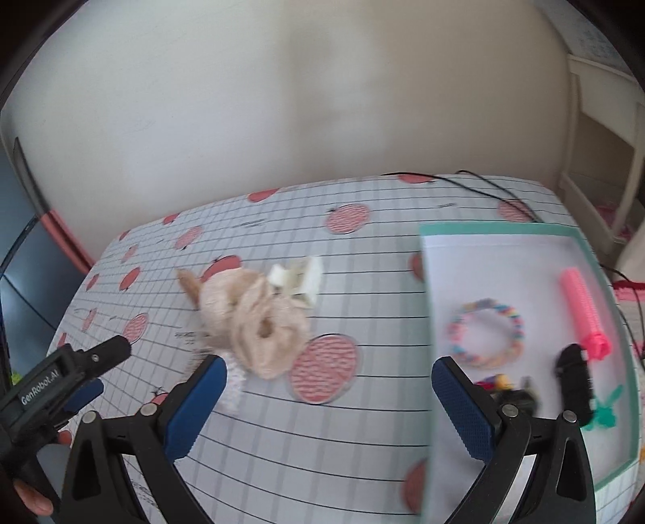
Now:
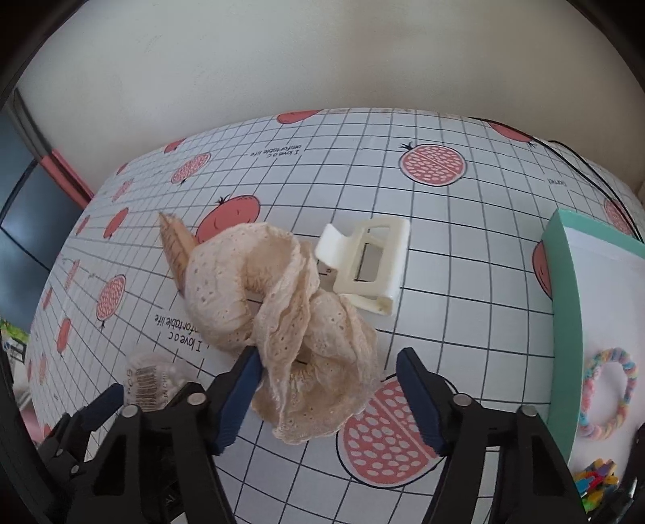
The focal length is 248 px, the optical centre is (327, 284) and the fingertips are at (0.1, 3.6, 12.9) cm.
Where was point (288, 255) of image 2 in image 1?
[254, 280]
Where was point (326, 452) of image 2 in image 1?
[281, 386]
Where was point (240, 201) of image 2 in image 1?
[227, 259]
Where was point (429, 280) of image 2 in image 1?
[337, 287]
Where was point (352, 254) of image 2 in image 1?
[290, 278]
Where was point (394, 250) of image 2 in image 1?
[307, 270]
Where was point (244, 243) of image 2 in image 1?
[233, 276]
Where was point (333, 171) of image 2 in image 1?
[285, 234]
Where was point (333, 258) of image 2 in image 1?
[279, 281]
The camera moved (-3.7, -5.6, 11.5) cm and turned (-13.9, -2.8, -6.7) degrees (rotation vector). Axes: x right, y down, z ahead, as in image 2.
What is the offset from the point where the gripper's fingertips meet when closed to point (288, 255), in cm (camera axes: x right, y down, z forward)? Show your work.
Match in image 1: (254, 280)
Lens distortion: small
With the camera's turn undone = (254, 280) rotated by (13.9, 2.8, 6.7) degrees = (269, 211)
Parallax in y = 211 - 255 = -44 px
Pixels from centre = 211 - 284 = -73 px
Depth = (focal length * move down - pixels from centre * move ahead) / parallax = (248 * (-5.6) - (-73) * 11.5) / (-44) = (-1388.8 - (-839.5)) / (-44) = -549.3 / (-44) = 12.5 cm
Right of the camera = (x - centre x) * depth / focal length = (288 - 327) * 12.5 / 248 = -2.0 cm
Down from the camera = (y - centre y) * depth / focal length = (255 - 284) * 12.5 / 248 = -1.5 cm
From the fingertips = (right, down, depth) - fingertips = (-2.0, -1.5, 12.5) - (0.1, 3.6, 12.9) = (-2.1, -5.1, -0.4) cm
Is that point where the fingertips would close? no
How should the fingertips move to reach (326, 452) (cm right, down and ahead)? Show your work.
Match in image 1: (281, 386)
Lens distortion: too large to triangulate
Depth ≈ 11.2 cm
Right of the camera ≈ -0.1 cm
Down from the camera ≈ 9.1 cm
From the fingertips = (right, down, depth) - fingertips = (-0.1, 9.1, 11.2) - (0.1, 3.6, 12.9) = (-0.2, 5.5, -1.7) cm
Is that point where the fingertips would close? no
